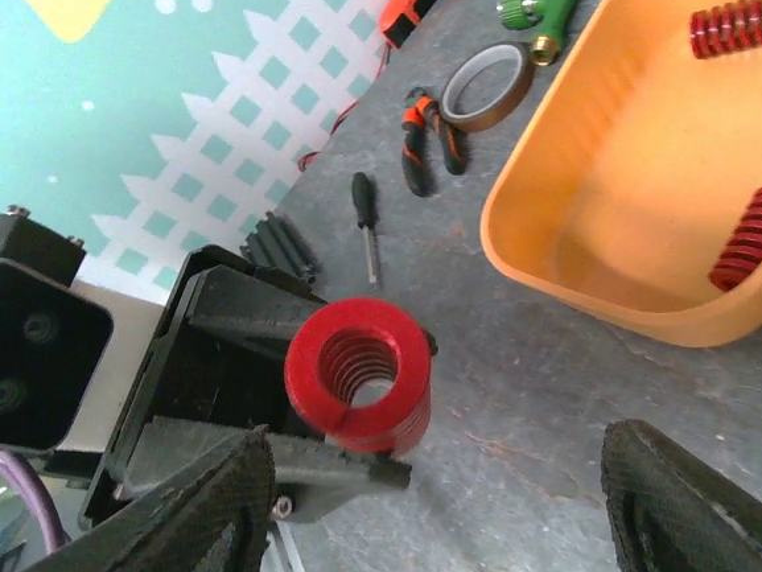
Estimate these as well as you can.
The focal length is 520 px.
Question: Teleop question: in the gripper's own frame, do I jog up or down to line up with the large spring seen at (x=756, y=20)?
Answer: up

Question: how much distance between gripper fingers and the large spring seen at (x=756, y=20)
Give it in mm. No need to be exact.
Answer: 331 mm

